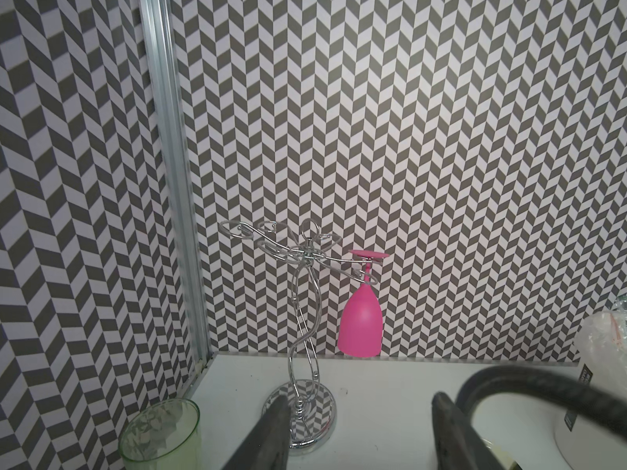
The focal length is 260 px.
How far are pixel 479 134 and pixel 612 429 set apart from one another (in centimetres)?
56.3

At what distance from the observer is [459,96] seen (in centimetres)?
48.1

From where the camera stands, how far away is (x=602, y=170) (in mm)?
481

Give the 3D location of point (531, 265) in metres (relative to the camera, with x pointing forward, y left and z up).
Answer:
(0.557, -0.517, -0.066)

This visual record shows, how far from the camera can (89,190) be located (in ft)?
1.28

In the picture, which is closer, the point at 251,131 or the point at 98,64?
the point at 98,64

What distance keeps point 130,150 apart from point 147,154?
0.04 m

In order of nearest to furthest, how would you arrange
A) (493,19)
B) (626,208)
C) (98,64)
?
(98,64), (493,19), (626,208)

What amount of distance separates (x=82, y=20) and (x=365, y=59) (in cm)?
38.7

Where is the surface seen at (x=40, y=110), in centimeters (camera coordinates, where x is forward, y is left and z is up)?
(33.0, 28.2, 12.0)

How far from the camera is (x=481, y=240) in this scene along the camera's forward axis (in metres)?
0.56

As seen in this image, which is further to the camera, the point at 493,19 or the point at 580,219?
the point at 580,219

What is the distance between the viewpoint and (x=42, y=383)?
338 millimetres

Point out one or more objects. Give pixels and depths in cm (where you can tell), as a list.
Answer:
- wire rack (310,400)
- pink goblet (359,324): 44.2 cm

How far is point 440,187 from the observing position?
0.53 meters

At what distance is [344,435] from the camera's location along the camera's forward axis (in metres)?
0.47

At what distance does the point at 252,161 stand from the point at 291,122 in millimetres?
107

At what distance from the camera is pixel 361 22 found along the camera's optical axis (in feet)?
1.54
